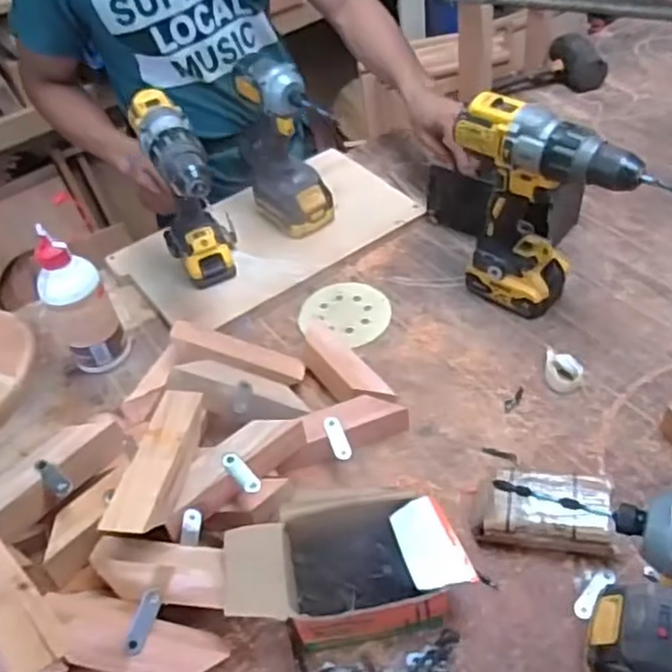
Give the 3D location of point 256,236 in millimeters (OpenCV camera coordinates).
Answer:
(-120, -150, 1036)

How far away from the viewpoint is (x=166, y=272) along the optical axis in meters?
0.98

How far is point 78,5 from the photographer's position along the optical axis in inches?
38.79

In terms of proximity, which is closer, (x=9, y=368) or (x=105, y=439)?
(x=105, y=439)

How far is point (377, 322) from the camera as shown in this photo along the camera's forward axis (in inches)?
35.30

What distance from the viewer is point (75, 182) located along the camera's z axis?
1.96 metres

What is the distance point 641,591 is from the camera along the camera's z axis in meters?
0.55

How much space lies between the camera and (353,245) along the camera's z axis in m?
1.01

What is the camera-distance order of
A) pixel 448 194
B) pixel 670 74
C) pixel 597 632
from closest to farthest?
pixel 597 632 < pixel 448 194 < pixel 670 74

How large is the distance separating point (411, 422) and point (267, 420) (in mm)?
171

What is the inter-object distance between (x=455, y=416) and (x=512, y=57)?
79.7 cm

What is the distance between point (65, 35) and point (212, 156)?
285 millimetres

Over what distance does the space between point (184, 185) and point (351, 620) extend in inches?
18.83

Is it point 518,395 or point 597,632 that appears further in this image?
point 518,395

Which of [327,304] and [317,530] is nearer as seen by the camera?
[317,530]

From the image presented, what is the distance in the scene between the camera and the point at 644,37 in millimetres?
1379

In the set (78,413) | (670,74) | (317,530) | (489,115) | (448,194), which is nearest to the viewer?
(317,530)

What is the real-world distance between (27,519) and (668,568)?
536mm

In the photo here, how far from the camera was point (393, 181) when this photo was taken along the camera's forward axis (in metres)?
1.11

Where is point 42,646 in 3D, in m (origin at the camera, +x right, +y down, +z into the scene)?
(-0.221, 0.233, 0.529)

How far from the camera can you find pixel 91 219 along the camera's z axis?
2009 mm

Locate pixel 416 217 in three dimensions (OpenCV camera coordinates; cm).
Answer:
(12.2, -17.9, 103.3)

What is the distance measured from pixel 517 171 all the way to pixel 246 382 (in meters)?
0.38
